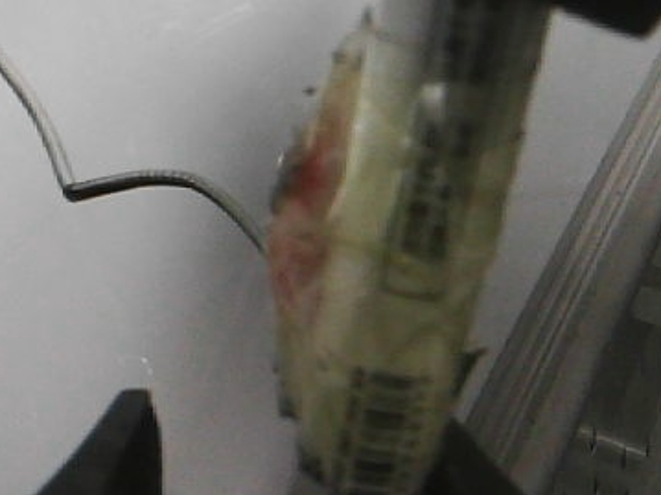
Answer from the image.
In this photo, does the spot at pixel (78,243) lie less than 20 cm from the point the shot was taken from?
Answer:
yes
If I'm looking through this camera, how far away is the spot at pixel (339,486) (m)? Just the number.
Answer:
0.095
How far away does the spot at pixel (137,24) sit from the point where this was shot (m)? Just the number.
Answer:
0.168
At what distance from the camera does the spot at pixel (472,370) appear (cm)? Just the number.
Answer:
18.7
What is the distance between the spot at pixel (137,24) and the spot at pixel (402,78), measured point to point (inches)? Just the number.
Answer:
4.3
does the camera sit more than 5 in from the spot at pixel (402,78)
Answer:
no
